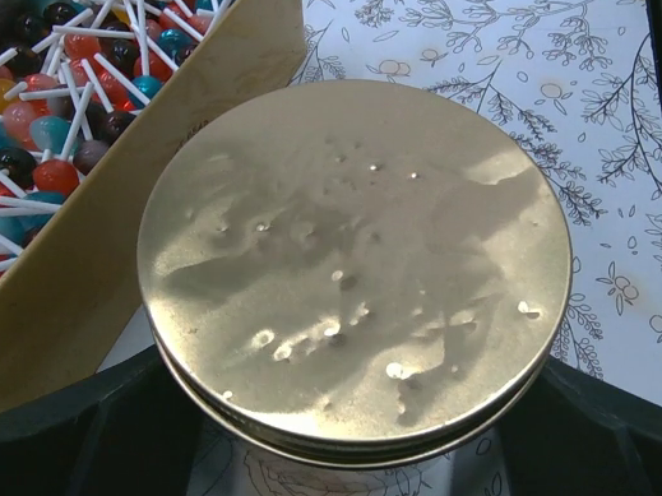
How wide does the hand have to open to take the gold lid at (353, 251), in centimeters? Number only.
7.7
